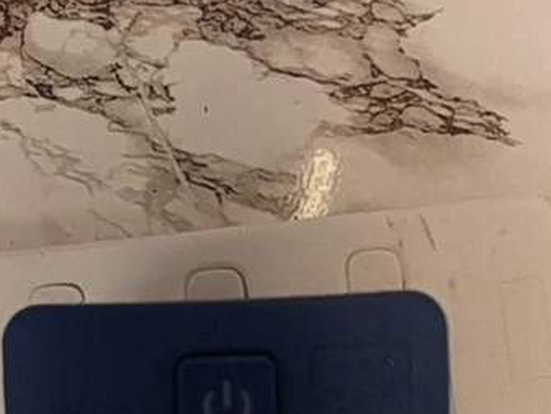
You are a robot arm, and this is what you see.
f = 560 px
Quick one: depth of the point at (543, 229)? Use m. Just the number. 0.152
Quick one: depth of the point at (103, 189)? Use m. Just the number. 0.177
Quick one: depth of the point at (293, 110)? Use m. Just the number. 0.189
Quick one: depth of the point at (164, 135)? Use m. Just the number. 0.183
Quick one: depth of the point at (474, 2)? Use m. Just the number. 0.208
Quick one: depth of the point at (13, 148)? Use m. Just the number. 0.177
